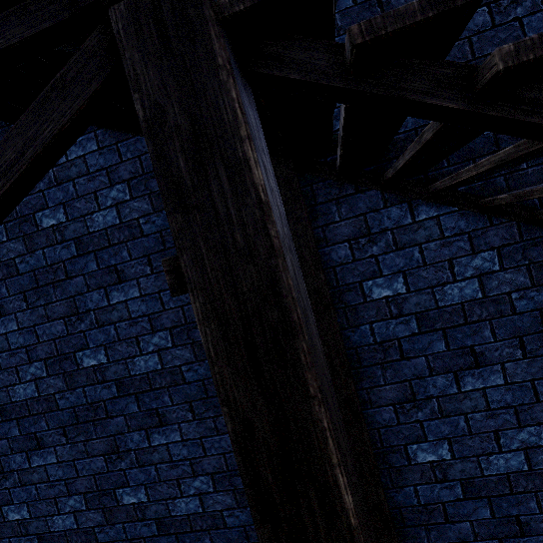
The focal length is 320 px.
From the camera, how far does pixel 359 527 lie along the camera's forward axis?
996 mm

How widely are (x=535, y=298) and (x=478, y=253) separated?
57cm

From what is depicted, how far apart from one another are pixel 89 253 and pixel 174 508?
2738 mm

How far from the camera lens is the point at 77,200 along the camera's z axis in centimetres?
322

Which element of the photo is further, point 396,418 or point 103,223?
point 103,223

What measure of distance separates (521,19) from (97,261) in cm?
422

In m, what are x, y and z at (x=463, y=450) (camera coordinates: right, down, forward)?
(1.66, 1.53, 2.80)

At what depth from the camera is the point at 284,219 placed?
1.17 m

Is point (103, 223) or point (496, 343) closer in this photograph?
point (496, 343)

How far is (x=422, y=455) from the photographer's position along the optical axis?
287cm

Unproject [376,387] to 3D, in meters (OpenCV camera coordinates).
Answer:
(0.94, 1.02, 2.88)

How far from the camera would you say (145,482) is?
11.3ft

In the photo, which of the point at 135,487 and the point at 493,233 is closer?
the point at 493,233

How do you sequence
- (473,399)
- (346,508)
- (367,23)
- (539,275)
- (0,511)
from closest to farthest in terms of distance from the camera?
(367,23), (346,508), (539,275), (473,399), (0,511)

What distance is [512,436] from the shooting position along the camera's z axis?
107 inches

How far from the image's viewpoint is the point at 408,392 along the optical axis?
2.83 meters

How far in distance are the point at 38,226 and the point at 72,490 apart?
2858 mm

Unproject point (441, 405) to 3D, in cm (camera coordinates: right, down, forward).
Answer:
(147, 115, 279)

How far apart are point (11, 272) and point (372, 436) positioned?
3.99 meters

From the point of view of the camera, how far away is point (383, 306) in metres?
2.78

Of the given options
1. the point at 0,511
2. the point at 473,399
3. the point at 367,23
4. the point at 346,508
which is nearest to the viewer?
the point at 367,23

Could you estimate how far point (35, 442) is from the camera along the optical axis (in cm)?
365

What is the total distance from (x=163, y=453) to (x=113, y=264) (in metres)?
1.98
